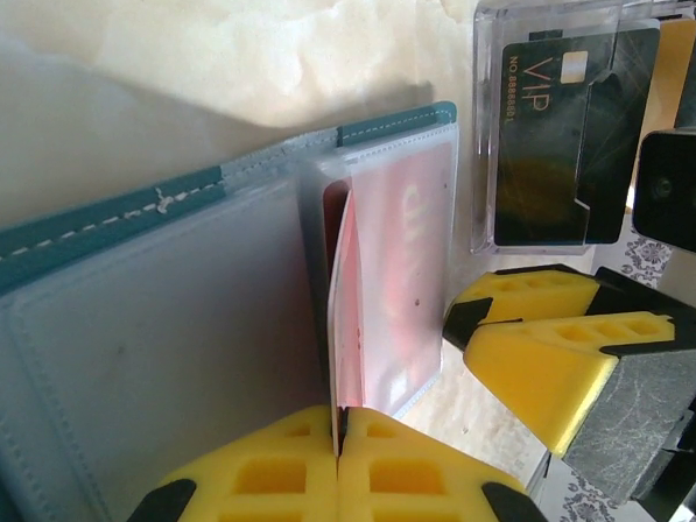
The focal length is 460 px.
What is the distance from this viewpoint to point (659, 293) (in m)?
0.18

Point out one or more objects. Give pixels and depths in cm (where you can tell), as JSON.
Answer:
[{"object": "teal card holder", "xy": [88, 231], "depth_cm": 6.5}, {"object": "dark VIP credit card", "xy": [553, 133], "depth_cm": 18.8}, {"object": "frosted sleeve", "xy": [395, 249], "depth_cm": 12.7}, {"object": "clear tray", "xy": [487, 121]}]

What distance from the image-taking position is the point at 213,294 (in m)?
0.08

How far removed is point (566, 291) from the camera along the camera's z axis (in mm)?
177

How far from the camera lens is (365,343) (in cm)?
12.6

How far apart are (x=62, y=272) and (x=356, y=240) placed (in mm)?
62

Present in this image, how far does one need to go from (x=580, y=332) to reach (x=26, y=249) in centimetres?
14.7

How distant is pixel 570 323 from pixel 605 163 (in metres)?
0.08

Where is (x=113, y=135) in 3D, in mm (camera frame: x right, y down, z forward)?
(-37, -20, 72)

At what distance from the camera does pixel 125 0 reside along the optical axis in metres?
0.07

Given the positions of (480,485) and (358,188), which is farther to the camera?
(358,188)

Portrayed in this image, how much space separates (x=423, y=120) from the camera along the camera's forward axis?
14.0 centimetres

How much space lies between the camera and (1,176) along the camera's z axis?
0.06 m

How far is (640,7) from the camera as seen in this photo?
0.550 ft

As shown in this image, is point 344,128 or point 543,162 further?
point 543,162

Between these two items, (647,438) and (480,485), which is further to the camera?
(647,438)

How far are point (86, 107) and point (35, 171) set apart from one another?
12 millimetres

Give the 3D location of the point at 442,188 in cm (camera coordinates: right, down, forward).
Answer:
(2.8, -2.2, 13.7)
